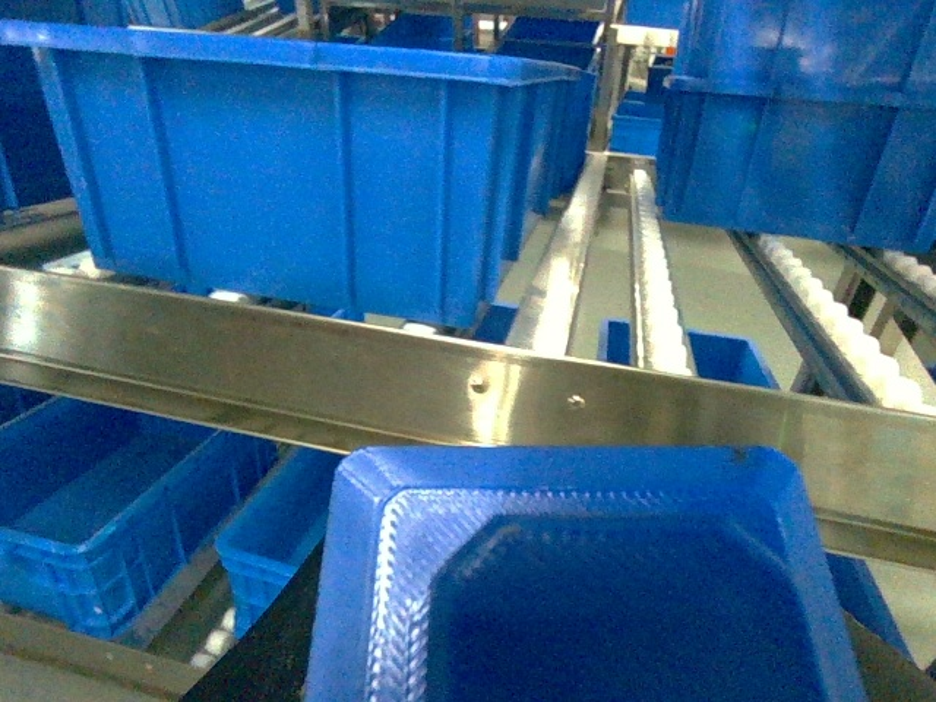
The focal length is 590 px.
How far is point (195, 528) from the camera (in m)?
0.862
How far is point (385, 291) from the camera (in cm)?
39.4
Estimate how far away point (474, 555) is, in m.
0.069
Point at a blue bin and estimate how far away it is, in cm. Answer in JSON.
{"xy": [303, 171], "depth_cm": 36.7}
